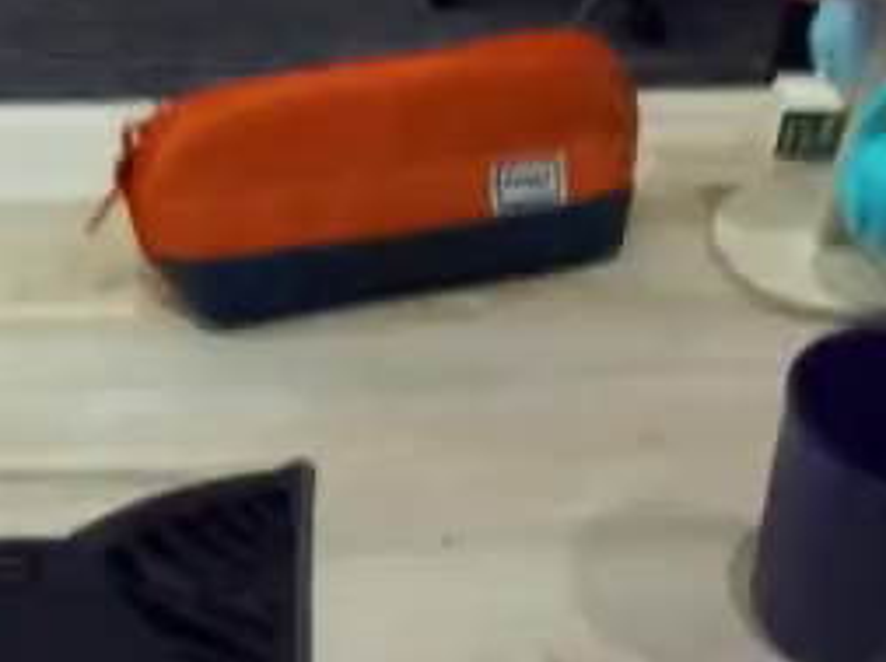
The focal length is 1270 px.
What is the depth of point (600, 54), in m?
0.566
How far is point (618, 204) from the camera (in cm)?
59.3
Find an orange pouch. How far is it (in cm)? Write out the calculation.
Location: (355, 180)
Endpoints: (135, 220), (636, 133)
Size in the image = sqrt((636 - 135)^2 + (220 - 133)^2) = 508 px
Real size ≈ 23.1 cm
Depth = focal length * real size / size in the image = 1270 * 23.1 / 508 = 57.8 cm
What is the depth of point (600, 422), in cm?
52.9
